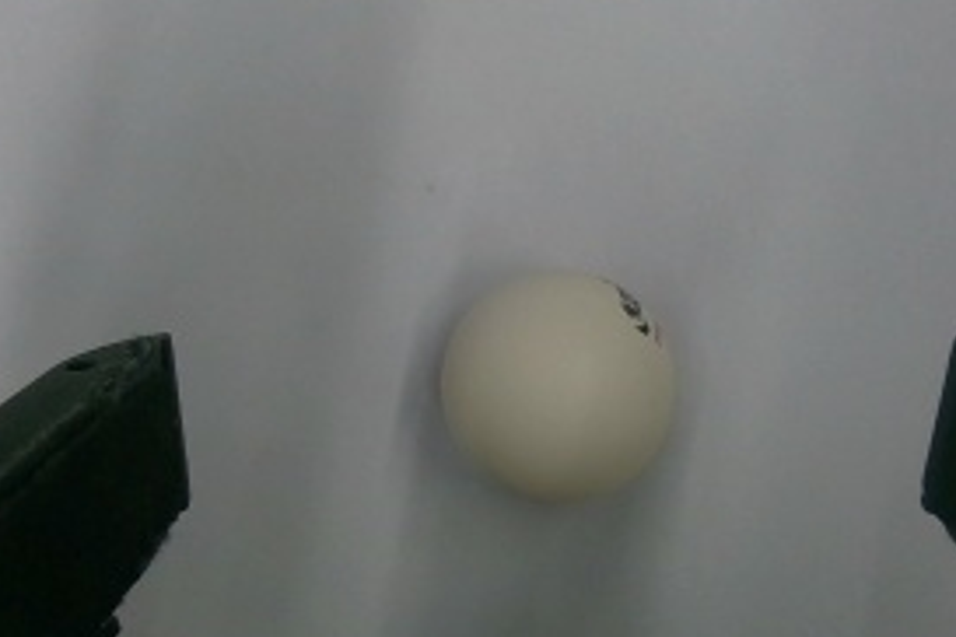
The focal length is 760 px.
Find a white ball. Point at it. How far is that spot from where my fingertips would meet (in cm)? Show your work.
Where the fingertips would meet: pixel (551, 362), depth ≈ 11.4 cm
White ball: pixel (555, 372), depth ≈ 11.9 cm
Forward = object depth - fingertip depth = 11.9 - 11.4 = 0.5 cm
Right of the fingertips ≈ 0.1 cm
Down from the fingertips ≈ 0.2 cm
Distance = √(forward² + right² + down²) = √(0.5² + 0.1² + 0.2²) = 0.5 cm
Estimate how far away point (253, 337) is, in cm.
16.0
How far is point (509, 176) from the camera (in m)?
0.157
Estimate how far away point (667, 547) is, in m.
0.156
